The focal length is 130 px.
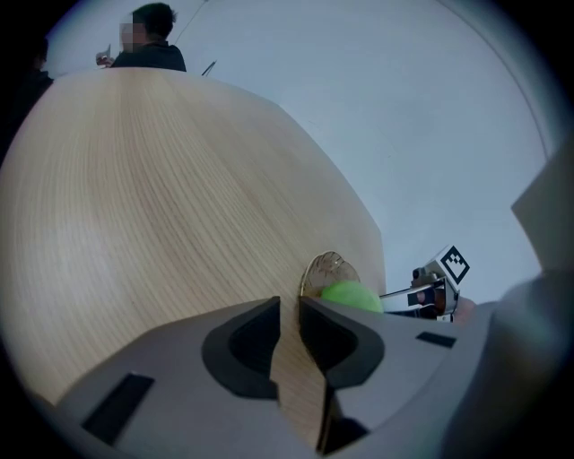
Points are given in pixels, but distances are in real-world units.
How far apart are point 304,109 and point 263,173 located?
74.8cm

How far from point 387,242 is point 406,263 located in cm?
21.2

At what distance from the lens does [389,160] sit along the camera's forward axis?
544 mm

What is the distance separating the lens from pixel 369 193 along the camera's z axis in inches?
26.05

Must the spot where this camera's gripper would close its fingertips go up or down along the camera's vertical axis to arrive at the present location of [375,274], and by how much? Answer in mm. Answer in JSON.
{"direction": "down", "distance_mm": 84}

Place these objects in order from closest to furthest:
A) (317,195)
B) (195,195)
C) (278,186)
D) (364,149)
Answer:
(195,195), (278,186), (317,195), (364,149)

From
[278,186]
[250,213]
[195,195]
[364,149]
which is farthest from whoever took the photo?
[364,149]

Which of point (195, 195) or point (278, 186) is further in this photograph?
point (278, 186)

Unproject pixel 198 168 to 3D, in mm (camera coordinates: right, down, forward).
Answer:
(-104, -72, 136)

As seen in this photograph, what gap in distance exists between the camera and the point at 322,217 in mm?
283

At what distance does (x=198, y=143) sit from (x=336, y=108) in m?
0.771

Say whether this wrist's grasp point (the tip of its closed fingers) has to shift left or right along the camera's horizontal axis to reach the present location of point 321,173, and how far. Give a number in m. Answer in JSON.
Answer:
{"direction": "right", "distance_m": 0.111}

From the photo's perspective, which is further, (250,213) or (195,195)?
(250,213)

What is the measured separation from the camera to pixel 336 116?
576 mm

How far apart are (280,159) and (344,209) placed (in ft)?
0.852

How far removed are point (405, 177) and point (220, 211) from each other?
828mm

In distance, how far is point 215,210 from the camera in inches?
5.13

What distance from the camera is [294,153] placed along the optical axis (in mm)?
366

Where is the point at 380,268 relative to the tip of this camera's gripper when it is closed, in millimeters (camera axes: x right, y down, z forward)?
(335, 88, 318)

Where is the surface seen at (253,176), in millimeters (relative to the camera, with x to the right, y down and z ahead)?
(-51, -82, 195)

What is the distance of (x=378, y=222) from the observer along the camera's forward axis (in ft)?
2.292

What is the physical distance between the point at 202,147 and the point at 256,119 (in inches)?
10.93

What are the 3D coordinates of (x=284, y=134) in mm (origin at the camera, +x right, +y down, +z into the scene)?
(-7, -332, 411)

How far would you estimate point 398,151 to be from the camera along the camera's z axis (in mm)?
504

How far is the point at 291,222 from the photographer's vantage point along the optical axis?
20.4 cm

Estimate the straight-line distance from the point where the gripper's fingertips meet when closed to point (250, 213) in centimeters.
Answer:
10.2

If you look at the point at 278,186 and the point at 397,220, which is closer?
the point at 278,186
